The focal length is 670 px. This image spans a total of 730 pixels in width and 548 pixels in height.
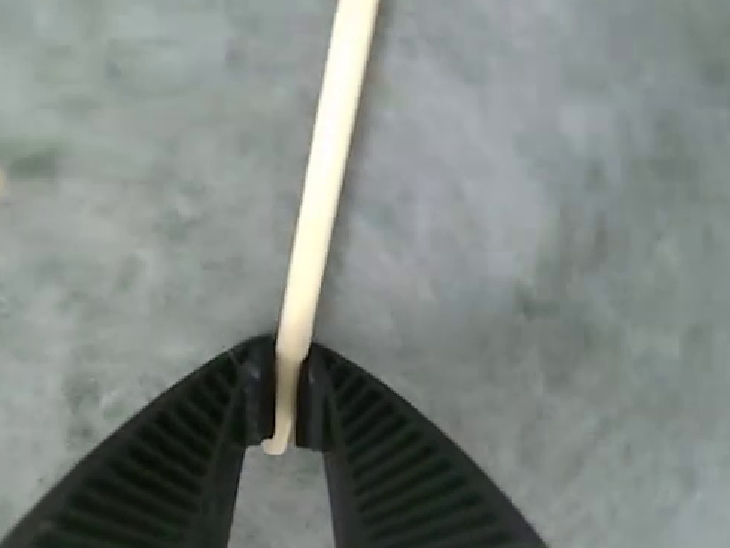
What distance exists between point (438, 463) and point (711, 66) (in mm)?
80

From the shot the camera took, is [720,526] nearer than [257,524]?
No

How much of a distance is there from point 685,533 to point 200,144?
0.142 meters

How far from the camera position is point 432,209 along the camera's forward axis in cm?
11.6

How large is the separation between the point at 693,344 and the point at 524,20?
0.247 feet

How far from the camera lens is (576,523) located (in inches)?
6.09

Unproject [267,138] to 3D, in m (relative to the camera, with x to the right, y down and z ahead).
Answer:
(-0.015, -0.022, 0.106)

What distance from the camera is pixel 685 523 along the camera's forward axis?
16.1cm

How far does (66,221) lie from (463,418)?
83mm

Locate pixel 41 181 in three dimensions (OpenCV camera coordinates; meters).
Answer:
(-0.050, -0.014, 0.101)

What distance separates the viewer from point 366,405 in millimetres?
106

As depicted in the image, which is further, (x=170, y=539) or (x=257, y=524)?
(x=257, y=524)

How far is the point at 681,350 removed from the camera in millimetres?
139

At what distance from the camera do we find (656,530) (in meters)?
0.161

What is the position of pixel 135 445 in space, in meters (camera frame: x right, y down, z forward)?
(-0.032, 0.024, 0.094)

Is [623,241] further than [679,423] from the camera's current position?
No

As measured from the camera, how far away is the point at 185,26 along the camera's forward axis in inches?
3.80

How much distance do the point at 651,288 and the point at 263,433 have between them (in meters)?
0.078

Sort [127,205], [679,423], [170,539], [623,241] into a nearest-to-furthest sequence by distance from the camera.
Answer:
[170,539], [127,205], [623,241], [679,423]

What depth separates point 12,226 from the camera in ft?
0.338

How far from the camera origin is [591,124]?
0.115 m

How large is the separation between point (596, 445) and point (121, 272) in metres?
0.103

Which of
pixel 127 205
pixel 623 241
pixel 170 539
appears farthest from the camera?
pixel 623 241
